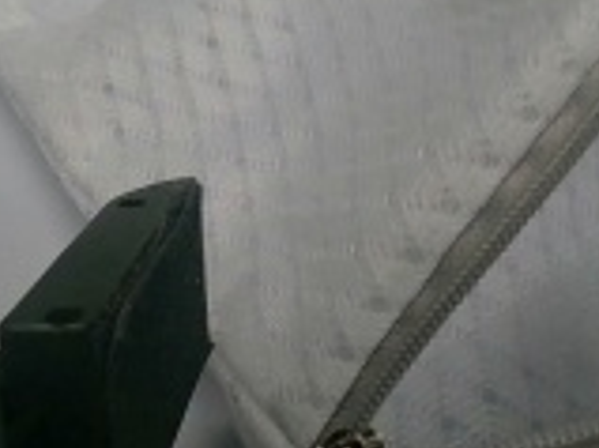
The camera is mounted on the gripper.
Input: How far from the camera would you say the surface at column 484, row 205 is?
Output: ~8.6 centimetres
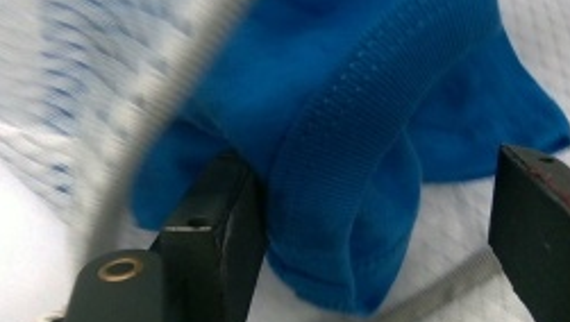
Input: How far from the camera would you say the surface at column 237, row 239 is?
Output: ~7.4 centimetres
